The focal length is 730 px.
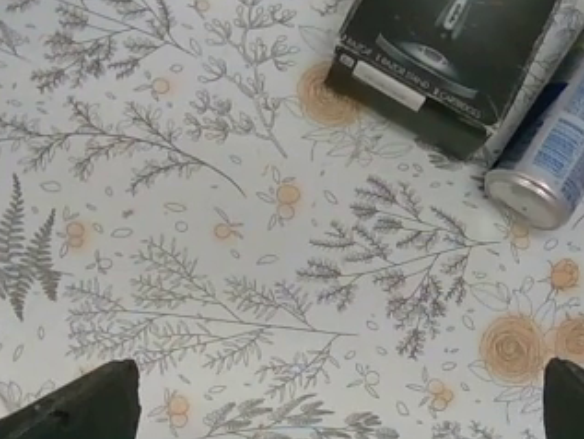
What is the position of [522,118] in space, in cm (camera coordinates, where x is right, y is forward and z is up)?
(13.1, 40.8, 5.7)

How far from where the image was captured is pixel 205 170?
1.356ft

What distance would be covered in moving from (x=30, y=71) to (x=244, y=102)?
118 millimetres

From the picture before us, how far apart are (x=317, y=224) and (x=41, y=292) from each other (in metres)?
0.153

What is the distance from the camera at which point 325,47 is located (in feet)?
1.431

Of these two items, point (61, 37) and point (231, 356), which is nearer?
point (231, 356)

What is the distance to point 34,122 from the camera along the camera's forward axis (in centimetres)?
41.0

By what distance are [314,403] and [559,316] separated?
154mm

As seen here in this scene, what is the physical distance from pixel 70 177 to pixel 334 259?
15.0 centimetres

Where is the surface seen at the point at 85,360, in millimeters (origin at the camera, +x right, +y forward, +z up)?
(-108, 385, -75)

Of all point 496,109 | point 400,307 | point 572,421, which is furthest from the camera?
point 400,307

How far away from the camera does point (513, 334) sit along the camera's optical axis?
40.9 centimetres

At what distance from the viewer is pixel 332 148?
1.389 ft

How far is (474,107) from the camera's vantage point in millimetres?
380

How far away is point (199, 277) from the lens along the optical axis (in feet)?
1.313

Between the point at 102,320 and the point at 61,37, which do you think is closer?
the point at 102,320

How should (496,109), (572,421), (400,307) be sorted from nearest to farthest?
(572,421)
(496,109)
(400,307)

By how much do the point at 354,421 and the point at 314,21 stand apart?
233 millimetres

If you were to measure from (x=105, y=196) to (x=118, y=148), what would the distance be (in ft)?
0.092

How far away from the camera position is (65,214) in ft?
1.315

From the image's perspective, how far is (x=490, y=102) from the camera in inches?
15.00

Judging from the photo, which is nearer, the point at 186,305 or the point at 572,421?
the point at 572,421

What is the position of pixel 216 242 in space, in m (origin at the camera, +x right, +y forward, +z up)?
(-0.041, 0.405, -0.013)
